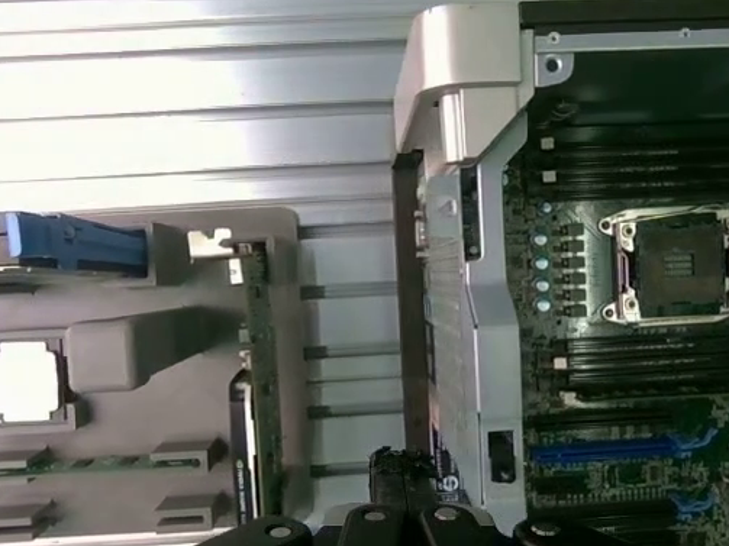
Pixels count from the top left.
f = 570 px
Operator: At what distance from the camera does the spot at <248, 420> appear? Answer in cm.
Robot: It's roughly 29.5 cm from the lens.
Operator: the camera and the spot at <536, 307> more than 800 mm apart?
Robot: No
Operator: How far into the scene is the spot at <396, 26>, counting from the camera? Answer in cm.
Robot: That's 37.9 cm.
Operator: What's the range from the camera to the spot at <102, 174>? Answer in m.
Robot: About 0.379 m from the camera.
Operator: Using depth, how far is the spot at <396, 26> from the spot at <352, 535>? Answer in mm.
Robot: Best guess: 350 mm.
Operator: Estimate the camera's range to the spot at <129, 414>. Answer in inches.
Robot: Looks like 14.5 in.
